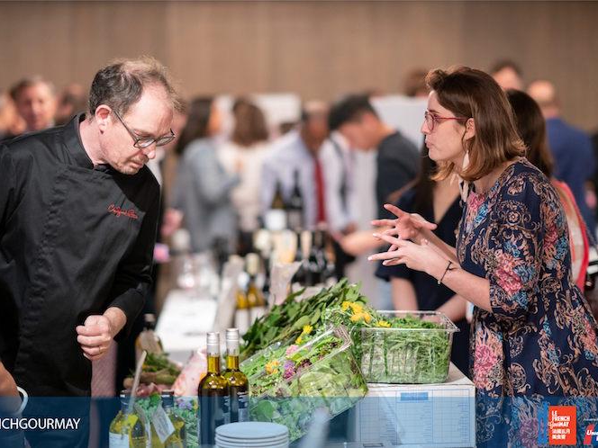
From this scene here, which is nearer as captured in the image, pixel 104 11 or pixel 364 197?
pixel 364 197

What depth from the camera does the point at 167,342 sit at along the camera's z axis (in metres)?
3.57

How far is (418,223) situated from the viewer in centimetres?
229

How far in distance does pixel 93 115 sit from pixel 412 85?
3885mm

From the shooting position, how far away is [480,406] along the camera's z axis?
2137 mm

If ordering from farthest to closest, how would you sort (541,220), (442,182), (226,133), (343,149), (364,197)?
1. (226,133)
2. (343,149)
3. (364,197)
4. (442,182)
5. (541,220)

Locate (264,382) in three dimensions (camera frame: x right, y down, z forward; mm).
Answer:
(-76, 349, 1942)

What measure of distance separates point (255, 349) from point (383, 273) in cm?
89

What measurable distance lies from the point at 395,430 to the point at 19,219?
3.52 ft

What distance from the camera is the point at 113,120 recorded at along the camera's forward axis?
2199 millimetres

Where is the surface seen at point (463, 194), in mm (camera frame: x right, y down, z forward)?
(428, -76, 2305)

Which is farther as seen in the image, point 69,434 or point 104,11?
point 104,11

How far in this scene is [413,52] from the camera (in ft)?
35.6

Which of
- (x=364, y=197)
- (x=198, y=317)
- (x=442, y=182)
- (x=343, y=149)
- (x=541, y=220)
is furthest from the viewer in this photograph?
(x=343, y=149)

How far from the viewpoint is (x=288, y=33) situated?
1069 centimetres

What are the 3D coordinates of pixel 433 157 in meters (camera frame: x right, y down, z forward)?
(0.34, -0.17, 2.22)

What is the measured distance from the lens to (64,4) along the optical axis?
10598 millimetres

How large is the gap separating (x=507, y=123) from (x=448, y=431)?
2.43 feet

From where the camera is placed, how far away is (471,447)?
6.53ft

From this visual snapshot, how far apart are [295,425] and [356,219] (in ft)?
16.8

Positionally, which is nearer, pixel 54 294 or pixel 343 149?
pixel 54 294

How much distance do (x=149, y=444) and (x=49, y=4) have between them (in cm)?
962

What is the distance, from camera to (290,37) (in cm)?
1071
